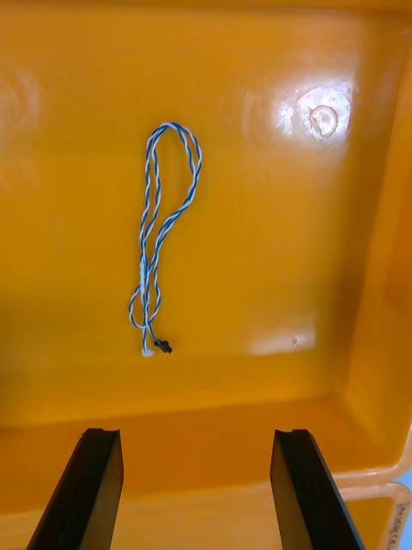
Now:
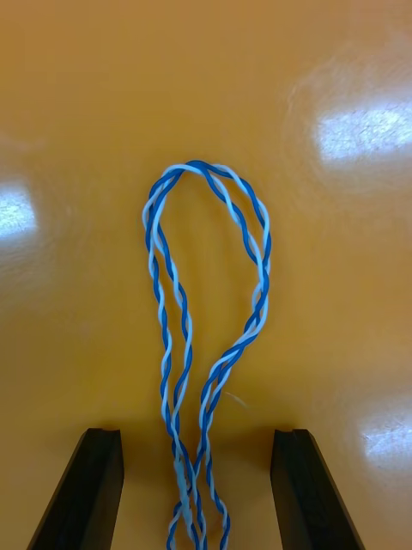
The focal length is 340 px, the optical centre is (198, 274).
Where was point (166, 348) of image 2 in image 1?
[146, 208]
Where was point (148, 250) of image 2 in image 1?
[146, 159]
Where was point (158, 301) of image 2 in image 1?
[146, 184]
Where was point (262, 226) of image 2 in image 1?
[198, 158]
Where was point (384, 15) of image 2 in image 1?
[264, 78]
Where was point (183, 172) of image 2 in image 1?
[168, 127]
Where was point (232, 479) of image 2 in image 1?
[165, 277]
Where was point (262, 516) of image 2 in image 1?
[176, 299]
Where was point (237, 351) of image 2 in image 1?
[178, 213]
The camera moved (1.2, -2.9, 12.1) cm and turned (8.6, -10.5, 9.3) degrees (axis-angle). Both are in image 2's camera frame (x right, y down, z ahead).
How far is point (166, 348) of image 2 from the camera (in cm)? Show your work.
Same point in image 1: (146, 208)
Lens distortion: small
Corrected for the turn = (146, 208) rotated by (-8.6, 10.5, -9.3) degrees = (203, 264)
Parallax in y = 264 - 348 = -84 px
Pixels from centre = 264 - 274 = -10 px
Depth = (focal length * move down - pixels from centre * move ahead) / parallax = (340 * (-2.9) - (-10) * 12.1) / (-84) = (-986 - (-121)) / (-84) = -865 / (-84) = 10.3 cm
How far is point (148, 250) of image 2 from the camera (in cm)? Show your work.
Same point in image 1: (146, 159)
Lens distortion: small
Corrected for the turn = (146, 159) rotated by (-8.6, 10.5, -9.3) degrees = (196, 219)
Parallax in x = 196 - 148 = 48 px
Pixels from centre = 196 - 198 = -2 px
Depth = (focal length * move right - pixels from centre * move ahead) / parallax = (340 * 1.2 - (-2) * 12.1) / 48 = (408 - (-24.2)) / 48 = 432.2 / 48 = 9.0 cm
